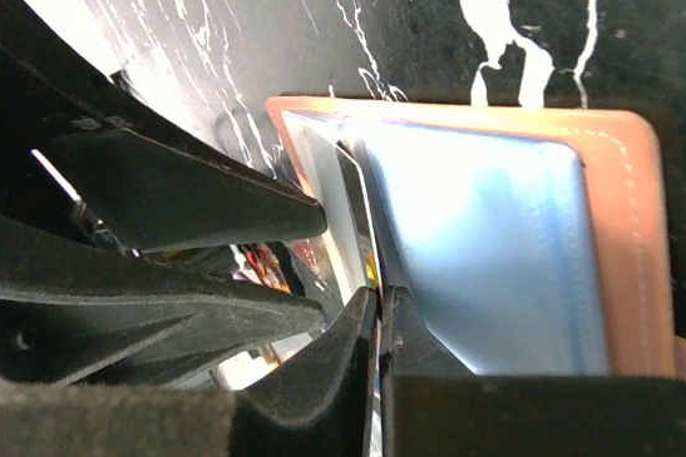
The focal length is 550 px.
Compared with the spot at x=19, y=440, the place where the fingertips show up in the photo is higher.
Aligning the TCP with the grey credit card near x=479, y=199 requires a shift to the right.
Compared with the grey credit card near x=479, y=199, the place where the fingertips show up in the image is lower.
